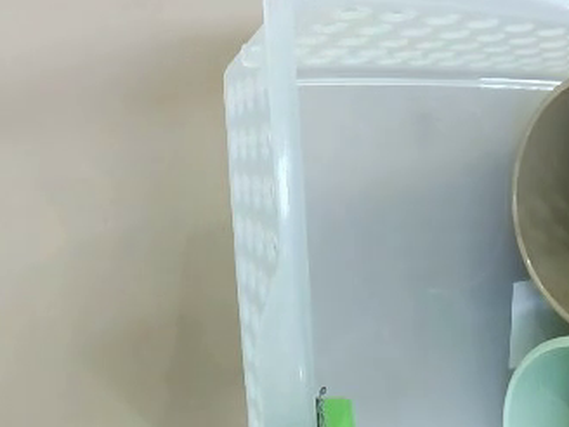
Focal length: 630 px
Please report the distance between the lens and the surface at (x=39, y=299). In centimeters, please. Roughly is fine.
around 22 centimeters
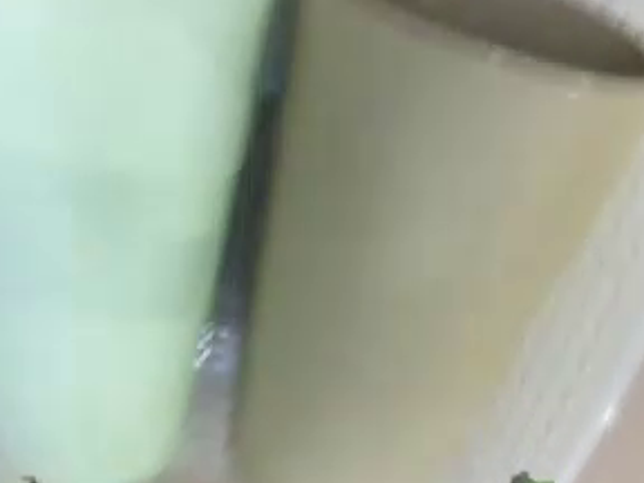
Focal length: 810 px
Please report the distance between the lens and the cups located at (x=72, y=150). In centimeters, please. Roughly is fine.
around 15 centimeters
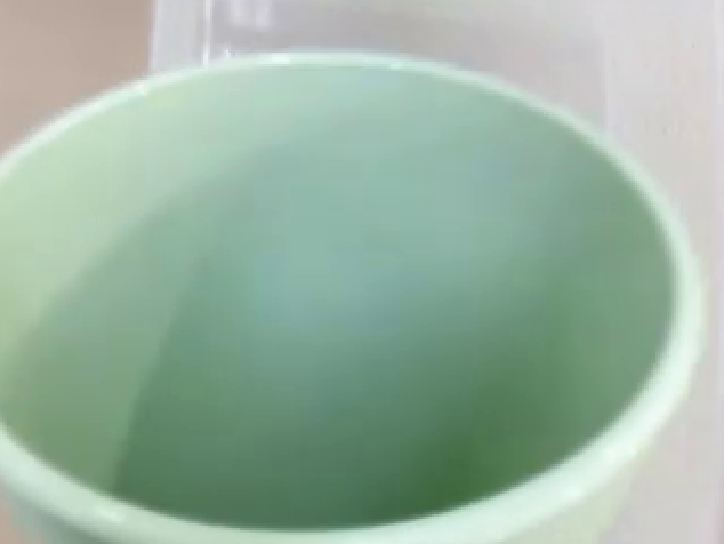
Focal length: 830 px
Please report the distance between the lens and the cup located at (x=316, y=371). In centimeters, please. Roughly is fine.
around 16 centimeters
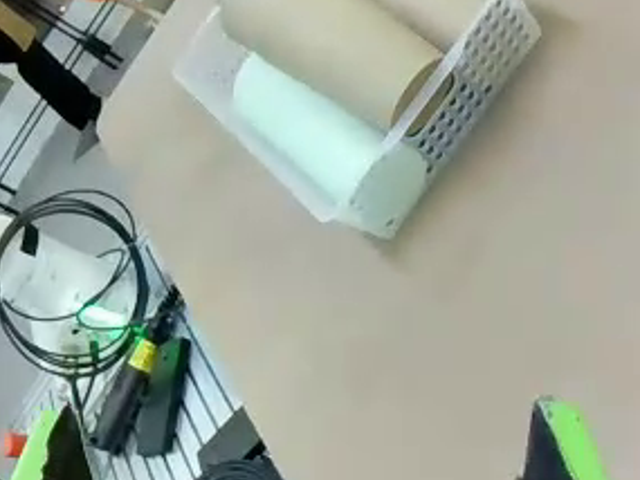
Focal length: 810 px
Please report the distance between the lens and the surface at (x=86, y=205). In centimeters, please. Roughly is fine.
around 111 centimeters
